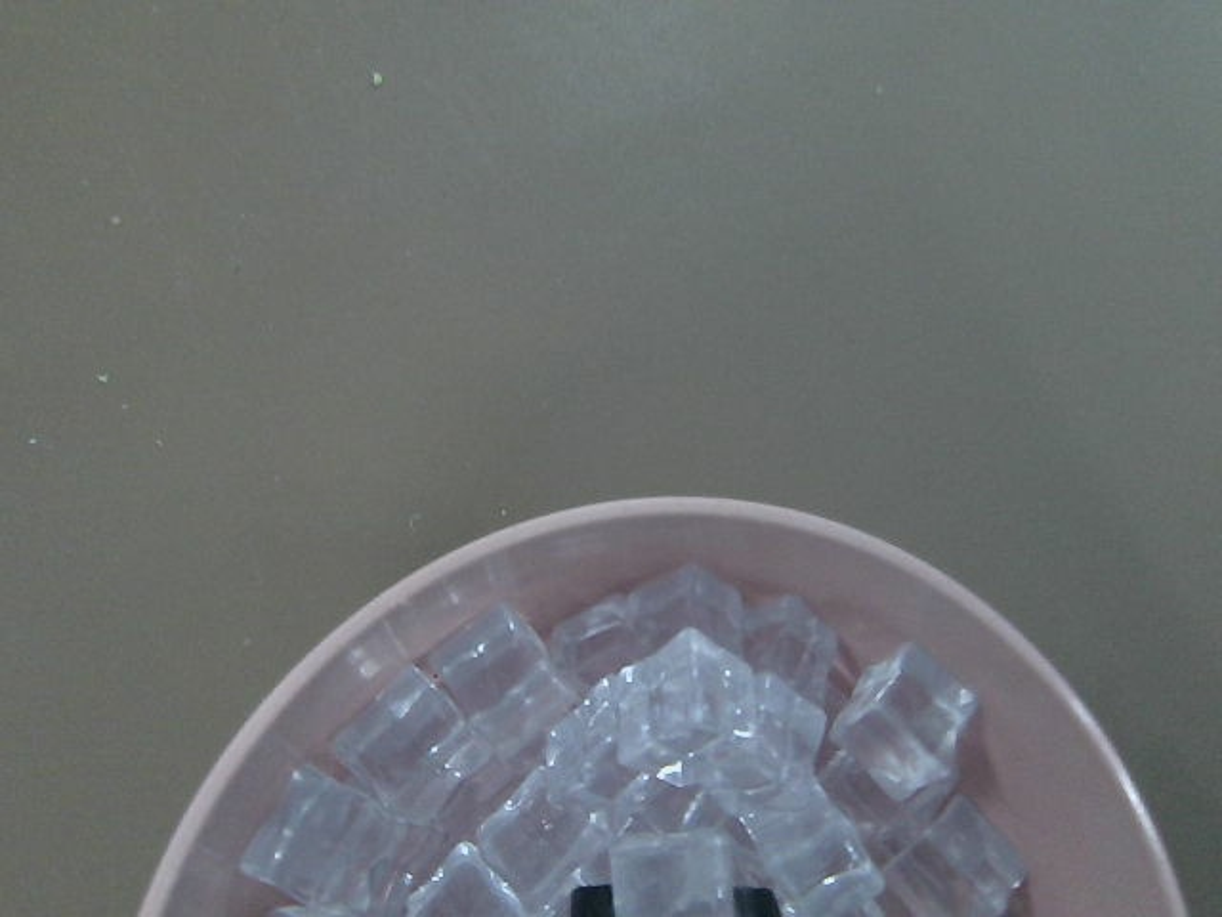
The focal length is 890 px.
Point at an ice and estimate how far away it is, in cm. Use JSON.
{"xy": [905, 715], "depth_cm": 19.8}
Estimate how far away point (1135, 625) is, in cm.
29.4
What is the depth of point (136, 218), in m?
0.270
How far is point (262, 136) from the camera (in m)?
0.283
